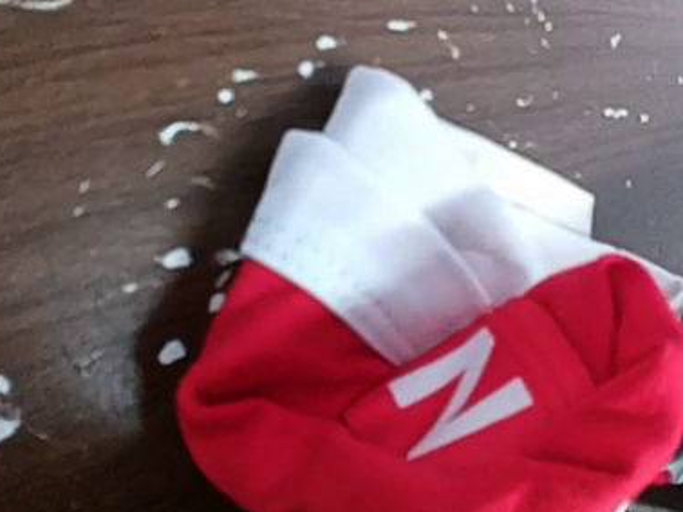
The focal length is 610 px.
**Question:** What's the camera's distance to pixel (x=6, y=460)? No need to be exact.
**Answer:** 7 cm

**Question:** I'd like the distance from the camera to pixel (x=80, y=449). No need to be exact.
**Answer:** 8 cm

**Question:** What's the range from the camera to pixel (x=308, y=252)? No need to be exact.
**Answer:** 8 cm

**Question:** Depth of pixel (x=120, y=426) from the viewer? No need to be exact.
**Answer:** 8 cm

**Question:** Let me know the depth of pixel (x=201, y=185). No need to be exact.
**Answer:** 9 cm

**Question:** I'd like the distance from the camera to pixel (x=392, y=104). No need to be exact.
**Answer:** 9 cm

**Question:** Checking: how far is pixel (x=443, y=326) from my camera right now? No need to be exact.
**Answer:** 9 cm

